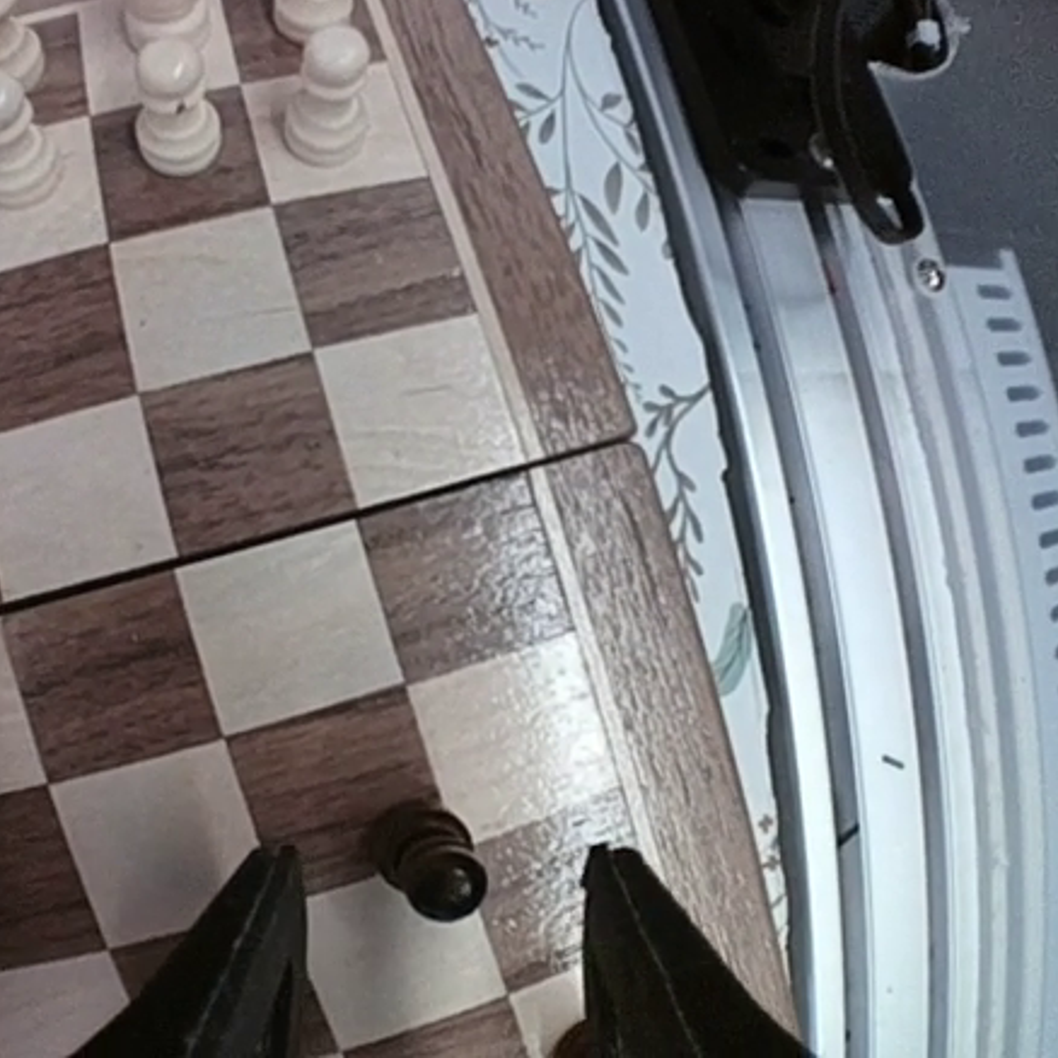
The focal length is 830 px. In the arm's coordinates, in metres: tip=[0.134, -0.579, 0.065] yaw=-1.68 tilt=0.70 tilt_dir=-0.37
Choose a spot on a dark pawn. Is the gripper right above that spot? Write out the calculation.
Dark pawn: at (419, 841)
Where the gripper would land: (429, 863)
Gap right in the picture ≈ 0.001 m
Gap up in the picture ≈ 0.000 m
Picture right, in the arm's axes = (cos(yaw), sin(yaw)) = (cos(-1.68), sin(-1.68)) = (-0.109, -0.994)
Picture up, in the arm's axes = (-sin(yaw), cos(yaw)) = (0.994, -0.109)
Move = gap right · picture right + gap up · picture up = 0.001 · (-0.109, -0.994) + 0.000 · (0.994, -0.109) = (0.000, -0.001) m
Target = tip + move = (0.134, -0.579) + (0.000, -0.001) = (0.134, -0.580) m
Length of the move = √(0.000² + (-0.001)²) = 0.001 m
Lined up (within 0.02 m)? 0.001 < 0.02, so yes
